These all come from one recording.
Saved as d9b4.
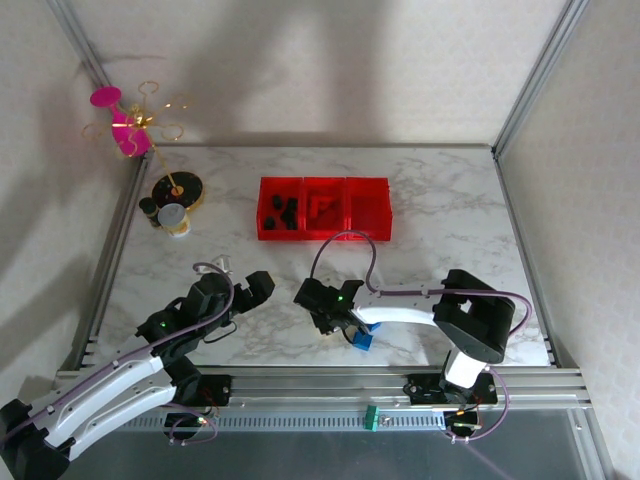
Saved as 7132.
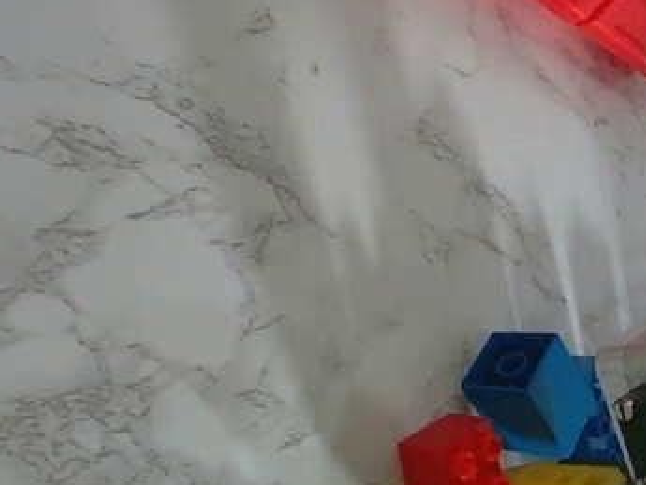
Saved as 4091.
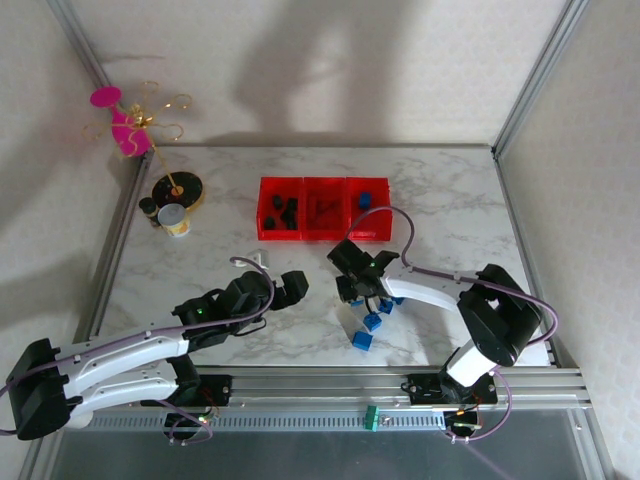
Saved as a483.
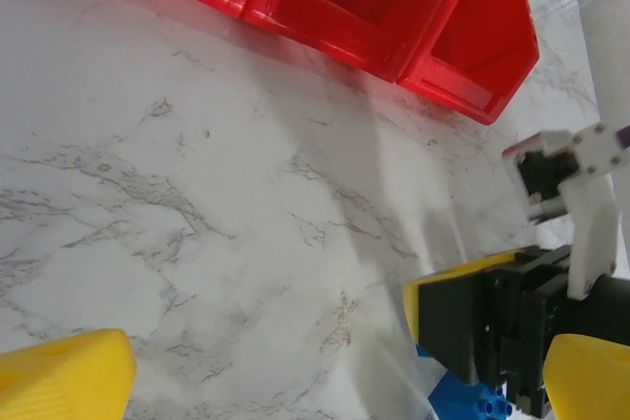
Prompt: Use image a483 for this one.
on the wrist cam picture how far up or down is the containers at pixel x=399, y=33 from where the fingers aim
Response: up: 4.9 centimetres

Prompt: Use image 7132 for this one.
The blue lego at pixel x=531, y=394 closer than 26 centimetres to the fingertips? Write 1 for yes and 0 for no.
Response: 1

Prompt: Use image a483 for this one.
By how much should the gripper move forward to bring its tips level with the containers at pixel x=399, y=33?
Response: ~24.6 centimetres

